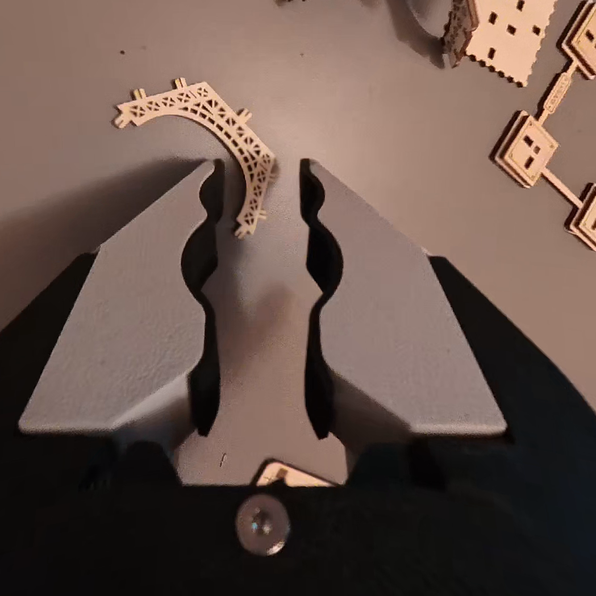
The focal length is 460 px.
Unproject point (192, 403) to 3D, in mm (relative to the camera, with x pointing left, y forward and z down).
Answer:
(17, 76, 15)

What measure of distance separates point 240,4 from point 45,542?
0.15 m

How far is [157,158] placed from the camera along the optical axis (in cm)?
14.3

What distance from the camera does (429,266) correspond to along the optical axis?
94mm

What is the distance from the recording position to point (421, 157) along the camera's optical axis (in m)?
0.18

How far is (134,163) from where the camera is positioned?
0.462 feet

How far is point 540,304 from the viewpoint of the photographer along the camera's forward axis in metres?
0.24

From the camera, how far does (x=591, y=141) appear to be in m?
0.22

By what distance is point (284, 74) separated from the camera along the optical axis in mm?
150

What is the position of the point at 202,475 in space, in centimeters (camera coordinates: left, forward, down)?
(3.8, 19.0, 6.4)

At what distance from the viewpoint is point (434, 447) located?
0.07m

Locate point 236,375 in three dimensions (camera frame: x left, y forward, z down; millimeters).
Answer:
(24, 182, 27)

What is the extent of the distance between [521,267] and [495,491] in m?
0.18

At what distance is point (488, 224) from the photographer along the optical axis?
20.9 centimetres
